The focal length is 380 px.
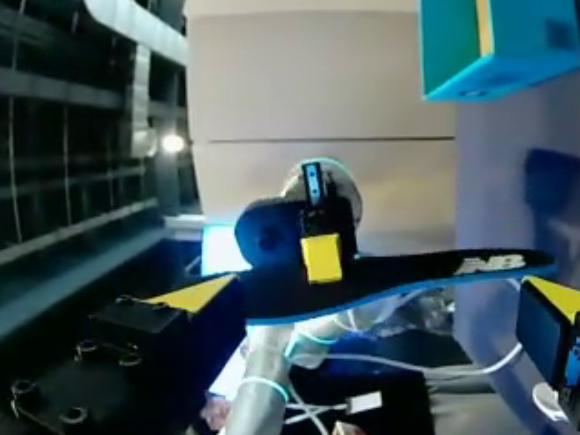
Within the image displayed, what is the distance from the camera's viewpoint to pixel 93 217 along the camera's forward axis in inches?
196.88

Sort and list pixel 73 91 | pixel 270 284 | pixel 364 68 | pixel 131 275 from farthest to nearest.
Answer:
pixel 131 275
pixel 73 91
pixel 364 68
pixel 270 284

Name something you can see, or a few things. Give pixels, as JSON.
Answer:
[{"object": "insole", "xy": [484, 266]}]

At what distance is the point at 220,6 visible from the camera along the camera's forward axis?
5.659ft

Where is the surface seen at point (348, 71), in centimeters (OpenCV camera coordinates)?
(27.8, -72.6, 180.5)

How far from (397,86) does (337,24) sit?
44.4cm

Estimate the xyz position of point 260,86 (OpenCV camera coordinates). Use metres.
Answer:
(-0.166, -0.662, 1.898)

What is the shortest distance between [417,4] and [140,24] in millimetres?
4345

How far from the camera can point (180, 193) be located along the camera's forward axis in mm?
6316

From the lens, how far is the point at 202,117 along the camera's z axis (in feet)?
6.615

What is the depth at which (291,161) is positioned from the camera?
80.75 inches

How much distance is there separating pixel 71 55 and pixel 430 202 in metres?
4.472

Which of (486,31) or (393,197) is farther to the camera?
(393,197)

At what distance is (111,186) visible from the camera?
5317mm

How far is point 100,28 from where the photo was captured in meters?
4.043

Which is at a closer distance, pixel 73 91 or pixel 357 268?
pixel 357 268

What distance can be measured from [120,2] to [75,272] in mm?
3395

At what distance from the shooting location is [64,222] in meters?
4.394
